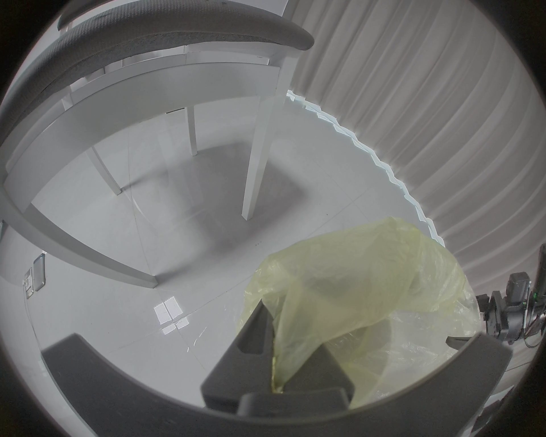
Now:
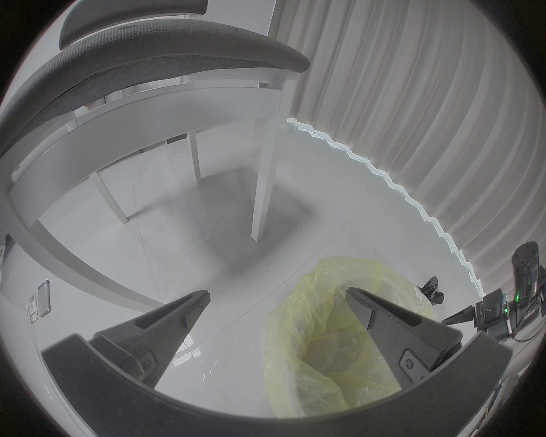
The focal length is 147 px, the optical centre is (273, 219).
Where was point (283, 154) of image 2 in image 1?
[285, 133]
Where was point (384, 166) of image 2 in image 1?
[389, 158]
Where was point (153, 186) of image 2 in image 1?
[148, 158]
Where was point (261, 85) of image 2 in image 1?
[259, 61]
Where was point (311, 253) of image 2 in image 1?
[300, 237]
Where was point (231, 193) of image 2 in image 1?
[226, 169]
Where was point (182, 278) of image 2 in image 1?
[170, 252]
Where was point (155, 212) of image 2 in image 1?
[148, 184]
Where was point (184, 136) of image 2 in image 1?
[182, 109]
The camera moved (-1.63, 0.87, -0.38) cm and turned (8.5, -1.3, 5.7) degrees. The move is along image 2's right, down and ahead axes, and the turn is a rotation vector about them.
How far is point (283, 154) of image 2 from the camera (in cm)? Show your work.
In image 1: (285, 133)
Lens distortion: too large to triangulate
Estimated depth ≈ 87.1 cm
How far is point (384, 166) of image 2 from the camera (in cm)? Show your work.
In image 1: (389, 158)
Lens distortion: too large to triangulate
Estimated depth ≈ 98.0 cm
